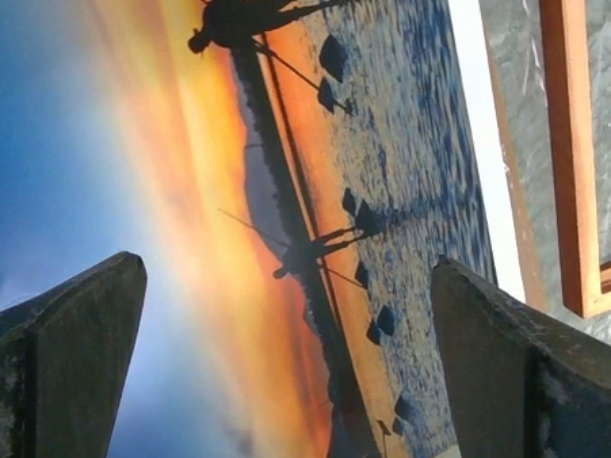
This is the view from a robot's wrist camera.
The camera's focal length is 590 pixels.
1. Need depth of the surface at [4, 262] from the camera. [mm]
It's 250 millimetres away.
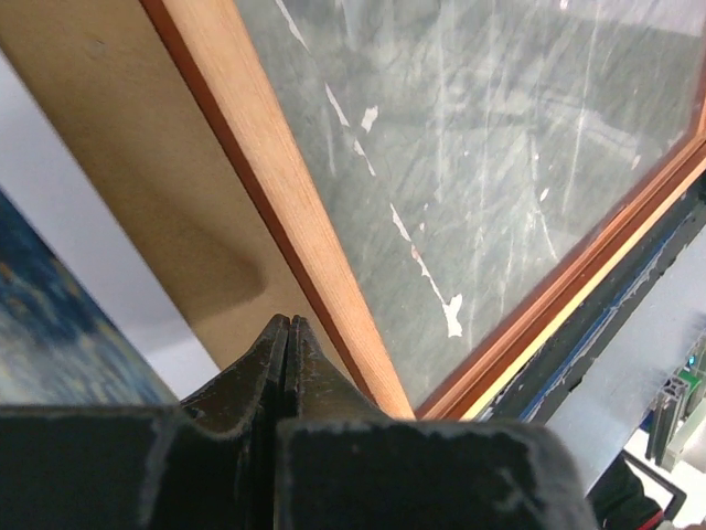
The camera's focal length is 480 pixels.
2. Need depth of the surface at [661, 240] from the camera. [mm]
It's 429 millimetres away.
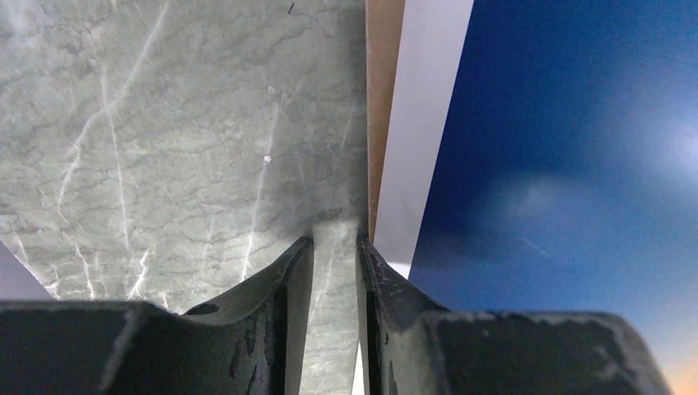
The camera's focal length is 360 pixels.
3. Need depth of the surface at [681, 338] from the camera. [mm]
It's 185 millimetres away.
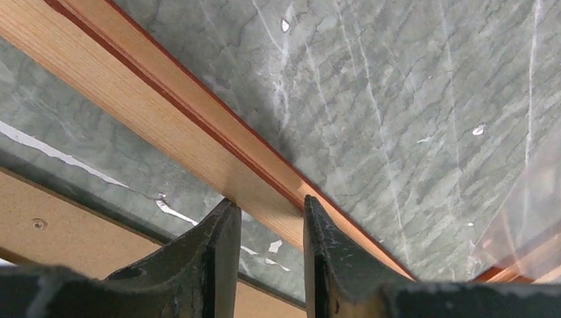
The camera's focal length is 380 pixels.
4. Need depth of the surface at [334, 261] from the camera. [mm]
It's 82 millimetres away.
